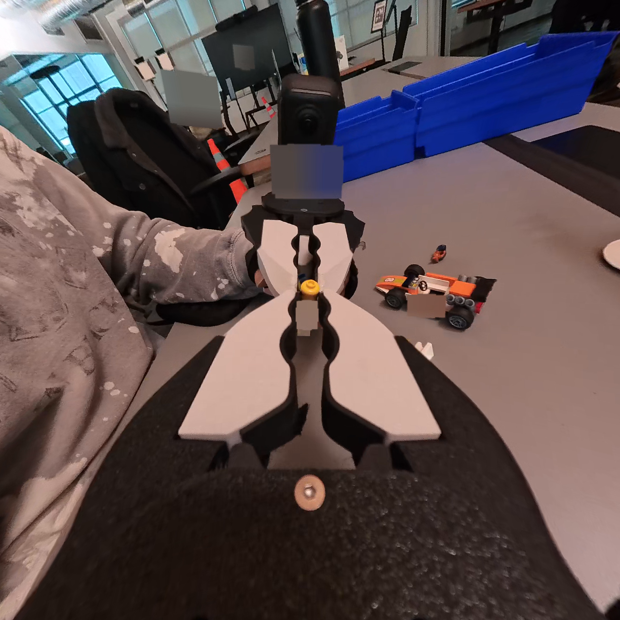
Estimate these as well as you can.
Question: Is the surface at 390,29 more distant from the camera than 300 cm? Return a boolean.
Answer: True

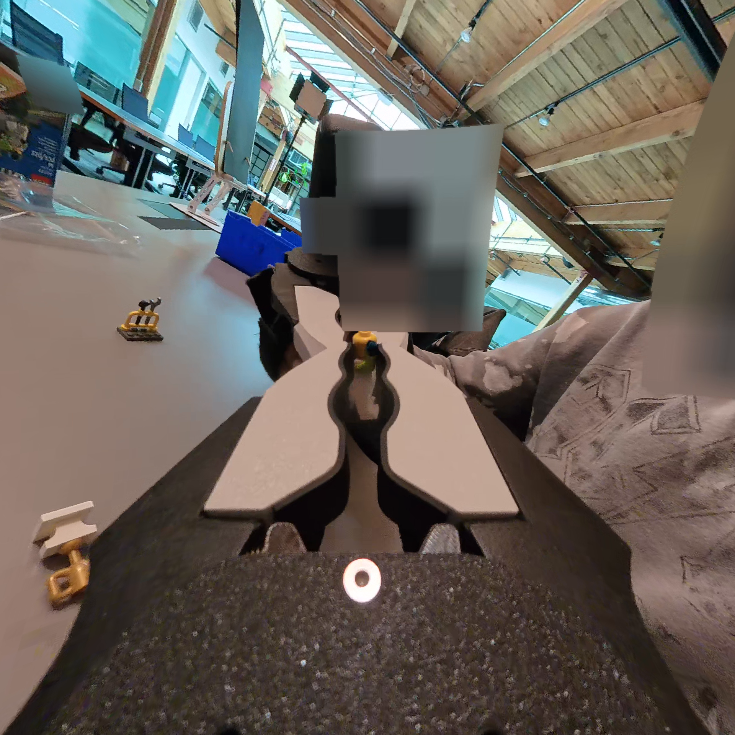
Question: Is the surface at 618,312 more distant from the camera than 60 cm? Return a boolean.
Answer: False

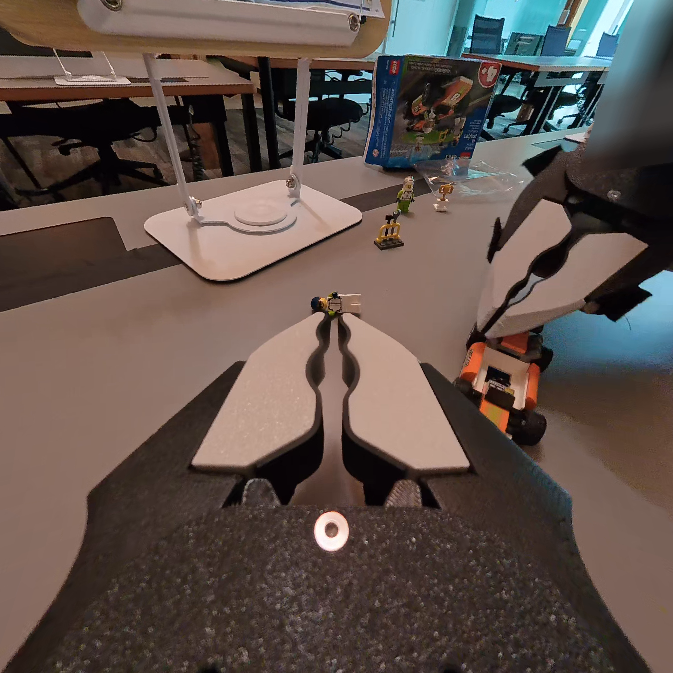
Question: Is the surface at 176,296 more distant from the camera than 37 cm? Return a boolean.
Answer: False

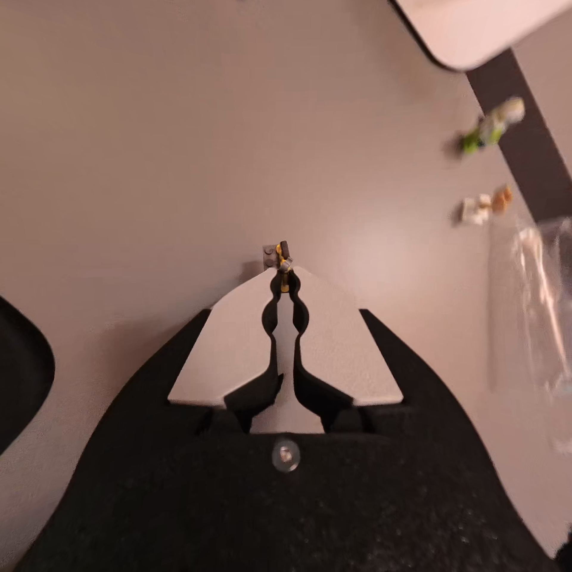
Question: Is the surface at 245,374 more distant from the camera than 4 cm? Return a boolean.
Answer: True

